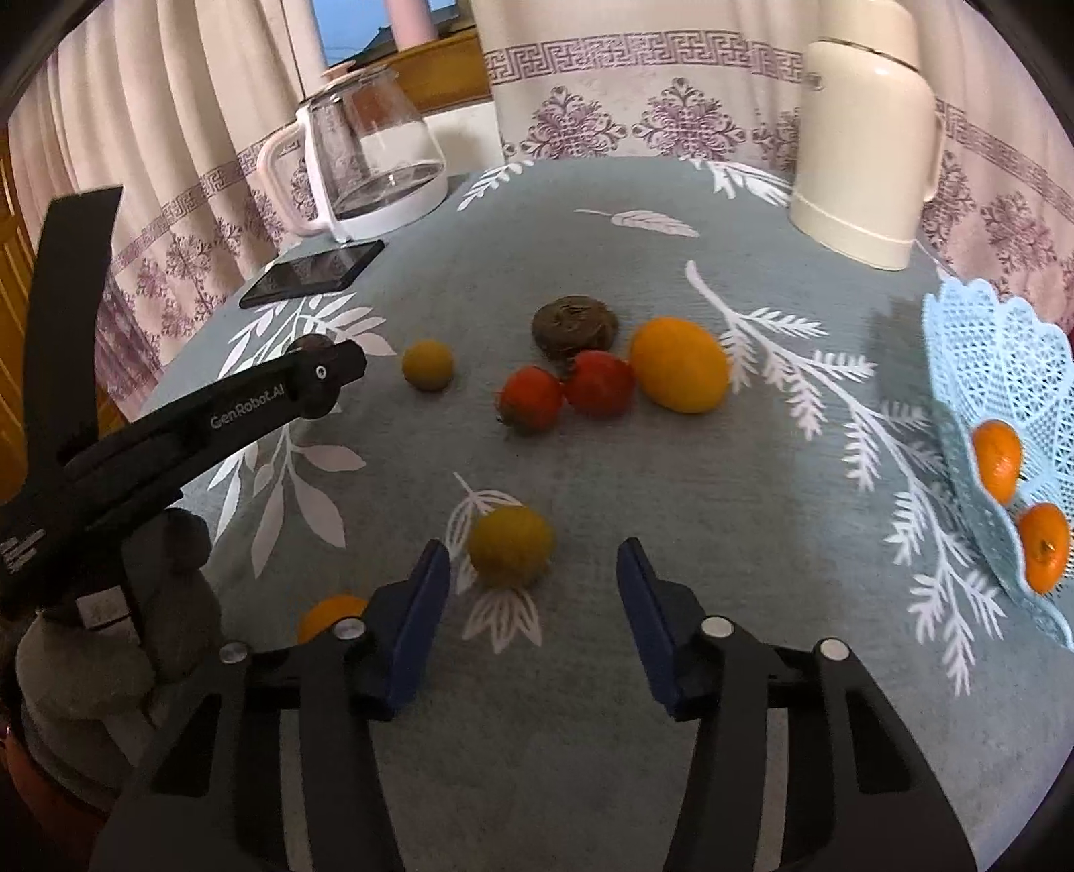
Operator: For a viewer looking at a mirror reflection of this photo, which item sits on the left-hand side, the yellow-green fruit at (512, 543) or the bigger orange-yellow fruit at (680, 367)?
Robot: the bigger orange-yellow fruit
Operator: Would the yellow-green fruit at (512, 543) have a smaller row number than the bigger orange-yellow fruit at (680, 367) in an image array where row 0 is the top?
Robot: no
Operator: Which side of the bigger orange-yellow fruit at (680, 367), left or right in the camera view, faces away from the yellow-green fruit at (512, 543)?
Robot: right
